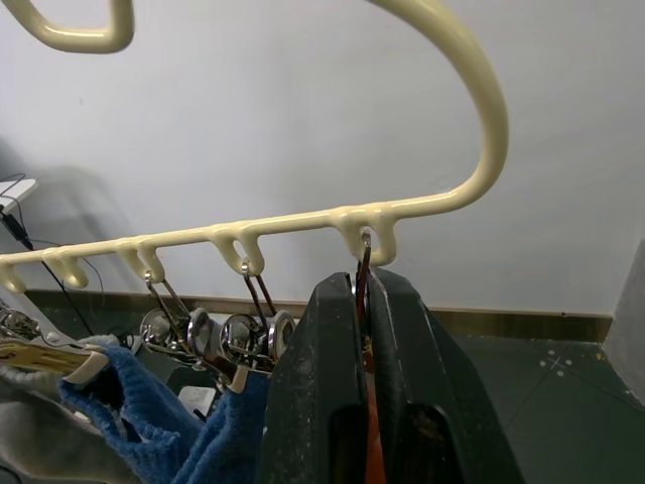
- the spot at (564,357) or the spot at (501,431) in front: the spot at (501,431)
- depth order the spot at (618,328) vs the spot at (393,304) - farther: the spot at (618,328)
- the spot at (629,386) or the spot at (373,276) farther away: the spot at (629,386)
- straight-line distance the spot at (373,276) to the spot at (618,328): 1100 millimetres
- the spot at (320,364) depth value: 65 millimetres
- the spot at (320,364) to the spot at (629,386) dist: 1150 millimetres
